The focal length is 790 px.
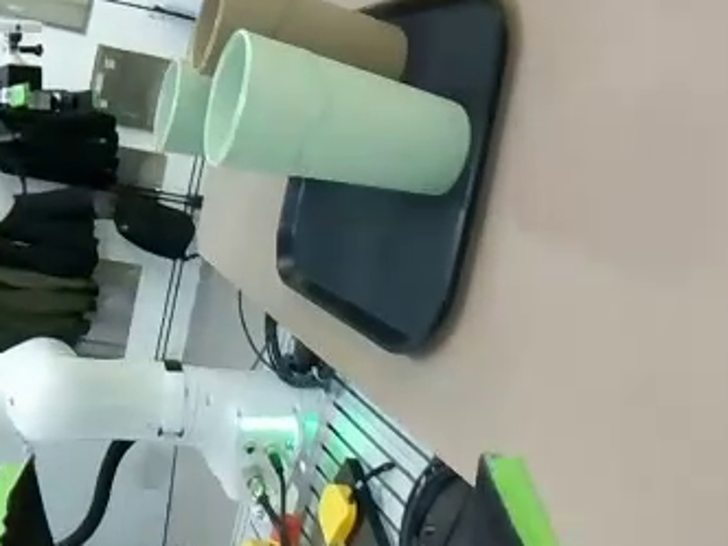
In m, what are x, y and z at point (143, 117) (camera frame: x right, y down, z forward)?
(-1.235, -0.887, 4.333)

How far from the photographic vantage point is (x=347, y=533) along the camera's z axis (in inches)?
33.68

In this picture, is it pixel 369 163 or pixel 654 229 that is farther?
pixel 369 163

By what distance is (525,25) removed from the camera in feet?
1.580

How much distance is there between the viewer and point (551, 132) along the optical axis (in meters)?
0.447

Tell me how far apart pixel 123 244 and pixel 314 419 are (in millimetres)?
3692

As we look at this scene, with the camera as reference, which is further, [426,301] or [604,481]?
[426,301]

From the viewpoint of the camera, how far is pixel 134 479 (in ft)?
14.743

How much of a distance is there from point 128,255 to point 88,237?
400 millimetres

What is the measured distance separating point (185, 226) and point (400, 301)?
3824mm

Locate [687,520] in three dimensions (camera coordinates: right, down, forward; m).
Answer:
(0.141, 0.105, 0.313)

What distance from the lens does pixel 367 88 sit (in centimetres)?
48.5

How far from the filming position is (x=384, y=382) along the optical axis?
580mm

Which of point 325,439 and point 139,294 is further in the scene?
point 139,294

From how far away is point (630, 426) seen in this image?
357 mm

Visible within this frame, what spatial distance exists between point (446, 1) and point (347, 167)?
0.541 ft

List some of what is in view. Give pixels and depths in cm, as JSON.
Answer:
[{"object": "cups", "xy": [332, 134], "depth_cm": 47.4}]

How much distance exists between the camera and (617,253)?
385mm
